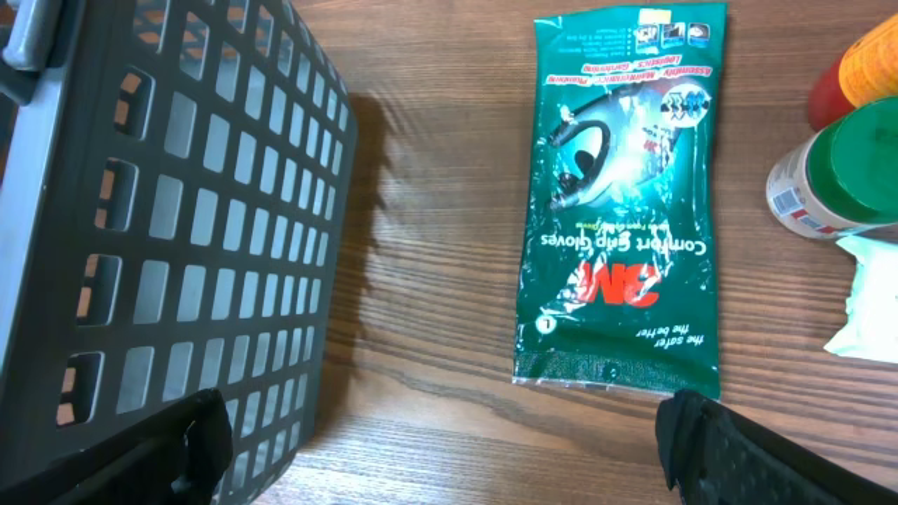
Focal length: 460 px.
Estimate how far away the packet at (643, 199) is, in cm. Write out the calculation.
Physical span ≈ 12.6 cm
Edges: (529, 198), (708, 201)
Span in pixels = √((708 − 529)² + (201 − 198)²) = 179 px
Depth = focal length × physical span ÷ span in pixels = 460 × 12.6 ÷ 179 = 32.4 cm
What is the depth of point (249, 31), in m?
0.236
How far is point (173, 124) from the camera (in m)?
0.190
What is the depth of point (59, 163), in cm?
14.2
